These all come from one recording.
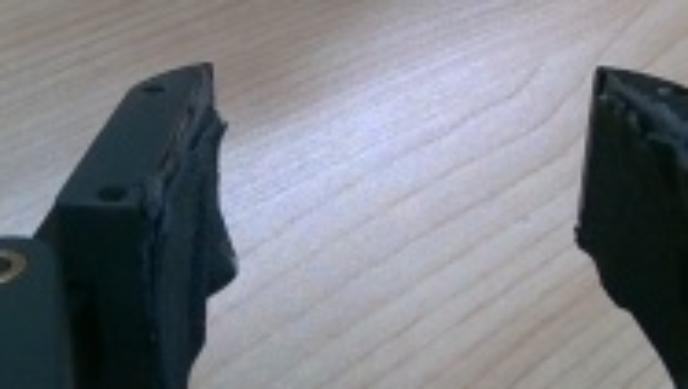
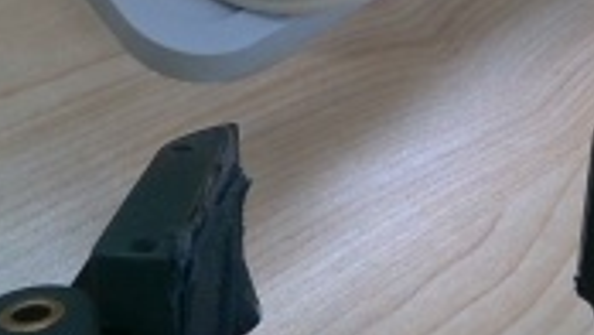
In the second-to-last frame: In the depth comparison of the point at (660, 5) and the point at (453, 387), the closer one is the point at (453, 387).
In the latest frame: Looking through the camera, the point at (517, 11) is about 20.6 centimetres away.
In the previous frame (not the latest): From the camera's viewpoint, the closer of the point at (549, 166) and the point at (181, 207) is the point at (181, 207).
